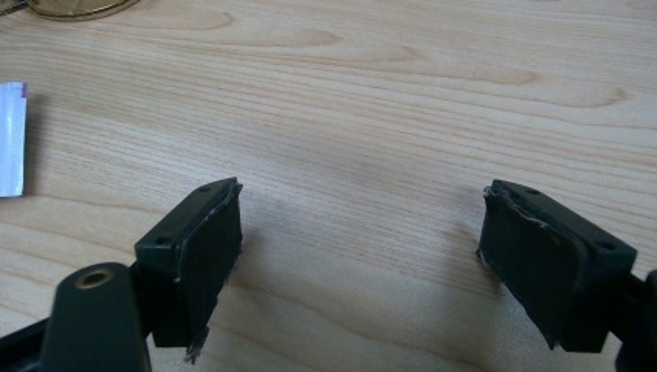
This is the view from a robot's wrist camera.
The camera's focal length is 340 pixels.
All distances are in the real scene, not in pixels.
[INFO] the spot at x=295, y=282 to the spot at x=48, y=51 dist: 0.15 m
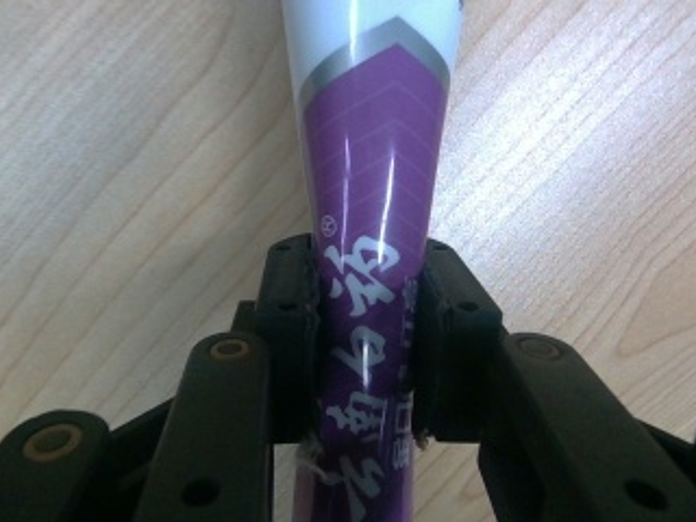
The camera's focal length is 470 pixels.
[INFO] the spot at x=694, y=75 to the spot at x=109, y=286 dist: 0.15 m
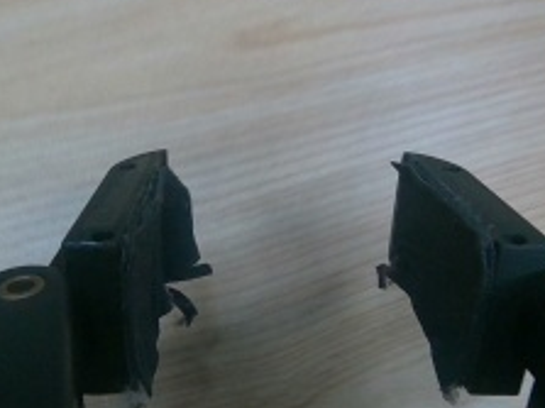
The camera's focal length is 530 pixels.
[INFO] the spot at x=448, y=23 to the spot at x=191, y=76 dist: 0.08 m
